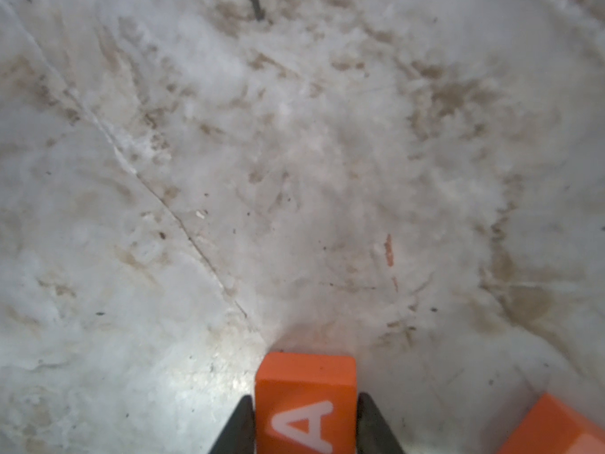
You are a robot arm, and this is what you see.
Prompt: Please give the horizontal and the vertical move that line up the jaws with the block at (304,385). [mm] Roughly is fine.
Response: 1 mm to the left, 15 mm up

